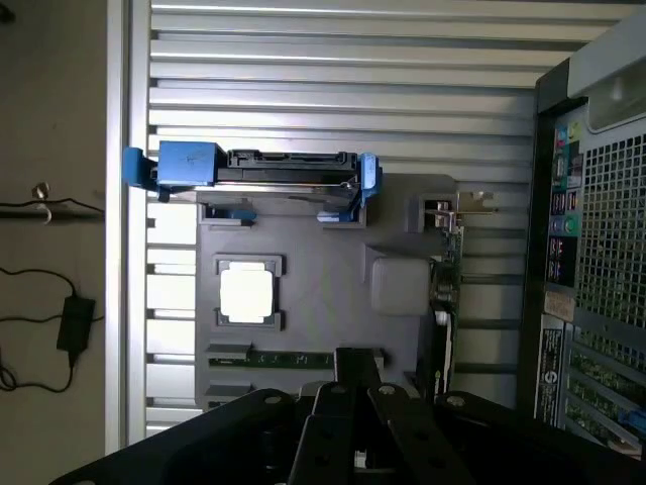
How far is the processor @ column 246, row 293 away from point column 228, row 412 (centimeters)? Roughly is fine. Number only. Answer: 23
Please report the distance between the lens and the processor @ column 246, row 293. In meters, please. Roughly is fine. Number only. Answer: 0.32
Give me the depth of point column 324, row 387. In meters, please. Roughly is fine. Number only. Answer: 0.11
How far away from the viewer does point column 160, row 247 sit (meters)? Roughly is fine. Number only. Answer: 0.35
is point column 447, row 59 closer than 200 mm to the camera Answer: no
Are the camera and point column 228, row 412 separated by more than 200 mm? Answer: no
